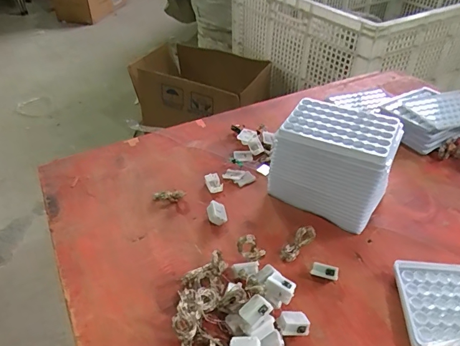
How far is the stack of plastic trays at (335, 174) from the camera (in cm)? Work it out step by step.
Edge pixels: (381, 114), (345, 231)
Actual size ≈ 15.1 cm
Size in pixels = √((381 - 345)² + (231 - 114)²) = 122 px
Focal length ≈ 390 px
Distance = focal length × actual size / size in pixels = 390 × 15.1 / 122 = 48.3 cm
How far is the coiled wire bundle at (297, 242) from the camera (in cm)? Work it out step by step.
Edge pixels: (312, 226), (282, 260)
Actual size ≈ 5.1 cm
Size in pixels = √((312 - 282)² + (260 - 226)²) = 45 px
Distance = focal length × actual size / size in pixels = 390 × 5.1 / 45 = 44.2 cm
